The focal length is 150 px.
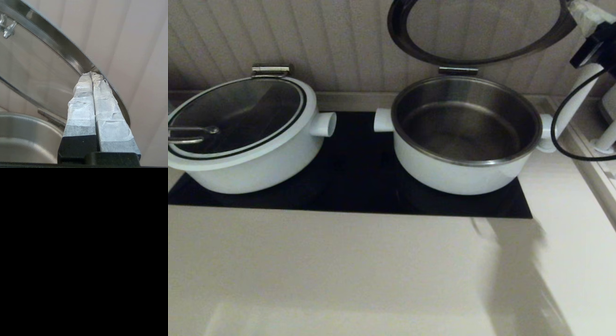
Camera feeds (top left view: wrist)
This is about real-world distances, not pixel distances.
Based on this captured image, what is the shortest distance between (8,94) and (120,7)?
1.434 feet

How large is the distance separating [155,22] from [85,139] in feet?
1.045

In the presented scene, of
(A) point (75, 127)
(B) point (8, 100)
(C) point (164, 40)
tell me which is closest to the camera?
(A) point (75, 127)

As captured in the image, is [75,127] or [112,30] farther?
[112,30]

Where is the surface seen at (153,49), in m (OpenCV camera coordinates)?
(0.148, -0.073, 0.325)

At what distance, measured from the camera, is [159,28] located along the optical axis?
312 mm

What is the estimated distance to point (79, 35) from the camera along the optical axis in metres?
0.373

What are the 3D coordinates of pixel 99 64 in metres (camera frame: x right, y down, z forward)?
(0.038, -0.047, 0.372)

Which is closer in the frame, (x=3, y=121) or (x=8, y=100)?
(x=3, y=121)

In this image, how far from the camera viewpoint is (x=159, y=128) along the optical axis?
0.361m

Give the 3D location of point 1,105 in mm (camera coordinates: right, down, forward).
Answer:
(-299, 78, 536)

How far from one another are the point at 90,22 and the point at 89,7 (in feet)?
0.109

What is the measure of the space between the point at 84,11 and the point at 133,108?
0.855 ft

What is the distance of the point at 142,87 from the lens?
35.1 centimetres

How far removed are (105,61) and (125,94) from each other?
9.4 centimetres

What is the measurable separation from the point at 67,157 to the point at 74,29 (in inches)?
13.83

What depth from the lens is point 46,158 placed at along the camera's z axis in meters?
0.374

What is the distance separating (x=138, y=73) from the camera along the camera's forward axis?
34.7 cm

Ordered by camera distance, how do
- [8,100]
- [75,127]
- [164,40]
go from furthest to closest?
[8,100], [164,40], [75,127]

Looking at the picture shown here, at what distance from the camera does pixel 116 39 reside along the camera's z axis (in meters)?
0.346

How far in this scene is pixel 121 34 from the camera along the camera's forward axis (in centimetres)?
33.9

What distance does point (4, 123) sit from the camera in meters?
0.352
